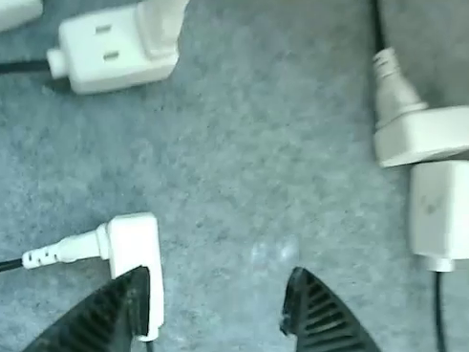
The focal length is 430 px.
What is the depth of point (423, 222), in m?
0.236
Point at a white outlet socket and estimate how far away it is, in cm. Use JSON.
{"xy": [115, 58], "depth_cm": 19.2}
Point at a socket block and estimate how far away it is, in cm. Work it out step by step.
Location: (444, 213)
Edges: (445, 161), (445, 271)
Span in pixels = 271 - 161 = 110 px
Actual span ≈ 6.0 cm
Depth = focal length · actual span / span in pixels = 430 · 6.0 / 110 = 23.5 cm
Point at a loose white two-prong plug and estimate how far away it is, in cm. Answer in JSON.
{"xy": [134, 251], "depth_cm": 19.0}
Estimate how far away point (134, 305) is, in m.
0.116
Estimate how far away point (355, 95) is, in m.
0.232
